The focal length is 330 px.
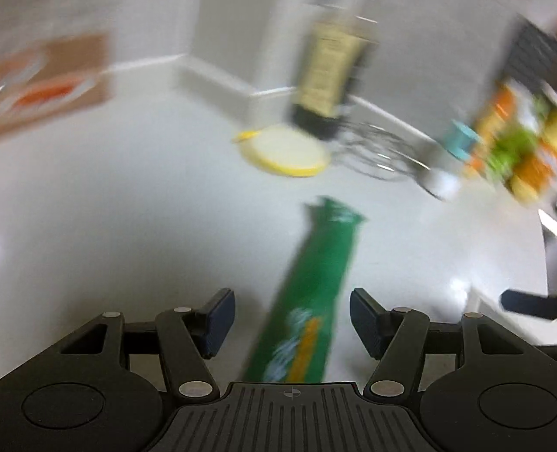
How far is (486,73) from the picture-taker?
403 millimetres

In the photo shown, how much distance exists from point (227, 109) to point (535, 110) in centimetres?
65.9

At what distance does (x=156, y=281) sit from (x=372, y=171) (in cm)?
39.8

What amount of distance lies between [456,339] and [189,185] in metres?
0.361

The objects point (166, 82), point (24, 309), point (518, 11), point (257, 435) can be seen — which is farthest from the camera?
point (166, 82)

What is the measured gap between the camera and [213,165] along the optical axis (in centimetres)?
43.3

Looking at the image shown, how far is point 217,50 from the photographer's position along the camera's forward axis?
47.1 centimetres

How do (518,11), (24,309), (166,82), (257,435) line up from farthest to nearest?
(166,82)
(518,11)
(24,309)
(257,435)

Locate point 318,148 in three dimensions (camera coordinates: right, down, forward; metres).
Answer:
(0.063, -0.124, 0.506)

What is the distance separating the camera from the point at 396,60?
0.483m

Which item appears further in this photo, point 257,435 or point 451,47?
point 451,47

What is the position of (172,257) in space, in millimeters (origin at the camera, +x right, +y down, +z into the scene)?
(-105, 31, 311)

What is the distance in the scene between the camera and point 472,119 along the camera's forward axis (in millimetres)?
490

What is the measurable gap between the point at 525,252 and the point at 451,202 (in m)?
0.194

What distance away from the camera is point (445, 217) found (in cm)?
50.1

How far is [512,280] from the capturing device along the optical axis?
43.3 centimetres

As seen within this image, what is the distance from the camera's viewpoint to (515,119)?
510mm

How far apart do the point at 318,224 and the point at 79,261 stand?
0.260 m

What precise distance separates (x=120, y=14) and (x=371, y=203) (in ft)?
1.640

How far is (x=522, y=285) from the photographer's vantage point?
431 millimetres

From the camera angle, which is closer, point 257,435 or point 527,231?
point 257,435

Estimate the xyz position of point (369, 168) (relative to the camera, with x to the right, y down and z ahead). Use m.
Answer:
(0.153, -0.097, 0.533)

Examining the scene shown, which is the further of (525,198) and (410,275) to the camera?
(525,198)
